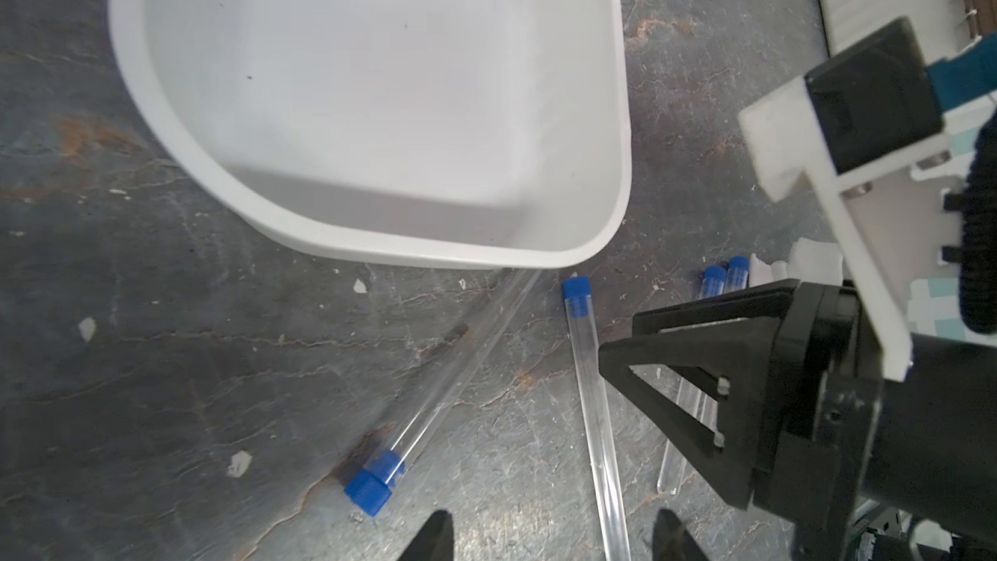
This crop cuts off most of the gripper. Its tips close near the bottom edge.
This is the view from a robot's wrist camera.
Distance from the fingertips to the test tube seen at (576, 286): 153 mm.
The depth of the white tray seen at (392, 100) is 186 mm.
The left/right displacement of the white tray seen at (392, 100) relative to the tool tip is 71 mm to the left.
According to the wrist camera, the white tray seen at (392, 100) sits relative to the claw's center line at 83 mm up.
